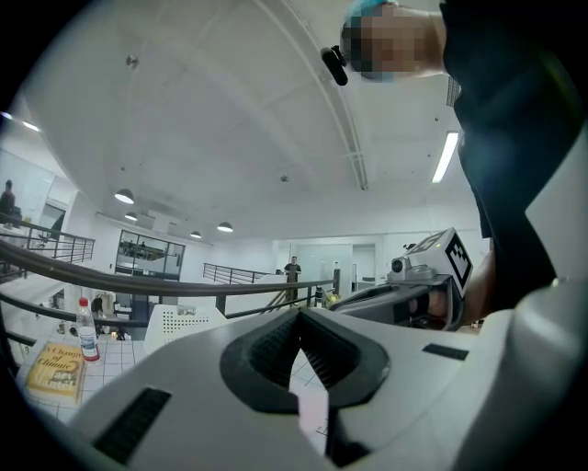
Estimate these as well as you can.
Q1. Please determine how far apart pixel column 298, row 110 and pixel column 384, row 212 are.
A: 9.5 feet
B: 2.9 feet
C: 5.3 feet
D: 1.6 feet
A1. A

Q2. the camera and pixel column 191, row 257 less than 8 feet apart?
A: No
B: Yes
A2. A

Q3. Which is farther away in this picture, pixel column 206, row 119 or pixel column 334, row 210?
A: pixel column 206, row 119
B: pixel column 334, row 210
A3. B

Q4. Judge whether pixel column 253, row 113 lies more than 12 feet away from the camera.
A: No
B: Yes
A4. A

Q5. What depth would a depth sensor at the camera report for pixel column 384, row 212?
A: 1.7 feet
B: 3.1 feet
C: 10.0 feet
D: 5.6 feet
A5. C

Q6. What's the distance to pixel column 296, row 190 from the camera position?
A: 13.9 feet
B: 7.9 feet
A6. A

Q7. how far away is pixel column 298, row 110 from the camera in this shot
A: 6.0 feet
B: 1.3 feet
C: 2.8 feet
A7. A

